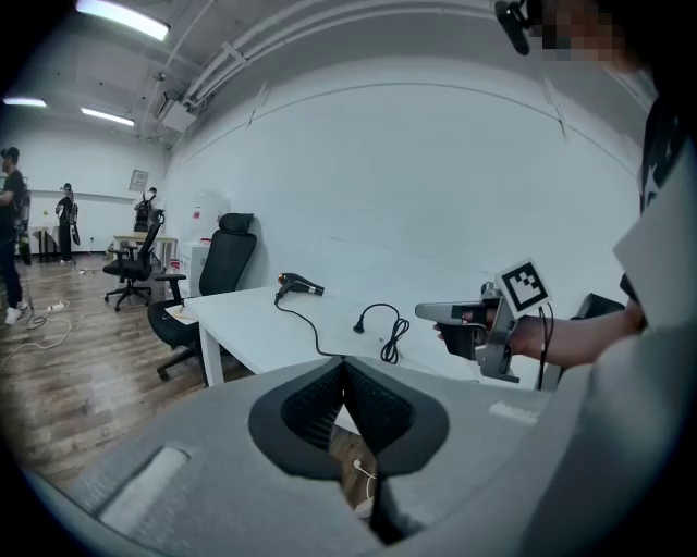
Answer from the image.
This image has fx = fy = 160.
Prompt: the depth at pixel column 216, row 300?
Response: Somewhere near 49.6 centimetres.

Prompt: Is the dryer located at column 301, row 286 nearer to the camera than pixel column 297, row 248, or the other way round?
Response: The dryer located at column 301, row 286, by the look of it.

Prompt: How far is pixel column 203, row 283 away from the dryer located at column 301, row 286?
Response: Roughly 93.8 centimetres.

Prompt: Pixel column 307, row 294 nearer to the lens than pixel column 480, row 325? Yes or no?
Response: No.

Prompt: What depth would a depth sensor at the camera report for pixel column 406, row 234?
Response: The depth is 73.3 centimetres.

Prompt: Find the depth of pixel column 203, row 283.
Response: Roughly 105.0 centimetres.

